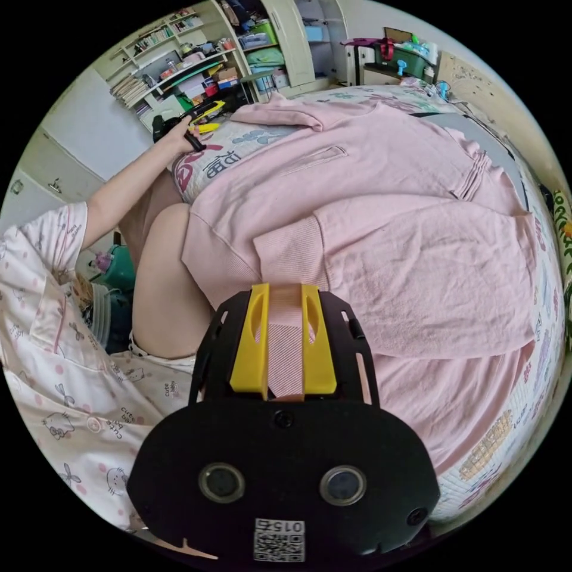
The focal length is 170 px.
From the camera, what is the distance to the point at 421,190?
273 millimetres

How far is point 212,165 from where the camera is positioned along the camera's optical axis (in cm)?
46.0

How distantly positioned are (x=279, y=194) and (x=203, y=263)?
21.9cm

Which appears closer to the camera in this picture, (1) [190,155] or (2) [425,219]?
(2) [425,219]

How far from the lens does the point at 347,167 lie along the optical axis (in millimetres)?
320

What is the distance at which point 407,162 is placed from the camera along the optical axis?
291 mm

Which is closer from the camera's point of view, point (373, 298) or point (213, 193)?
point (373, 298)

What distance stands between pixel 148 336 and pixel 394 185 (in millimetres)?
745

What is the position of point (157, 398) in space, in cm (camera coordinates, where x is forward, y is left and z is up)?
(30.2, 32.9, -26.1)

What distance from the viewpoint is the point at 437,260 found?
254 millimetres

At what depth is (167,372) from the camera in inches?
14.50

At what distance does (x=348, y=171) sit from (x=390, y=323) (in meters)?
0.340

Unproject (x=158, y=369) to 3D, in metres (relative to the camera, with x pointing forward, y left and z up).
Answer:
(0.363, 0.357, -0.205)

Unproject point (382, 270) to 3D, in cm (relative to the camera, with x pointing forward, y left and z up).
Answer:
(27.1, -16.9, 4.4)

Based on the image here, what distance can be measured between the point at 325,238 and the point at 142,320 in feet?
1.712

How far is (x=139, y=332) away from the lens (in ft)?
1.245

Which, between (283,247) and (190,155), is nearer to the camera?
(283,247)

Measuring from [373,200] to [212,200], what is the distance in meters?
0.377

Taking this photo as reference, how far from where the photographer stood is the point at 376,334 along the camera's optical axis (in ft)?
0.844

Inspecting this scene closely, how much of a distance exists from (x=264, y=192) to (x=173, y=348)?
463 mm

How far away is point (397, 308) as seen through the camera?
0.259 metres
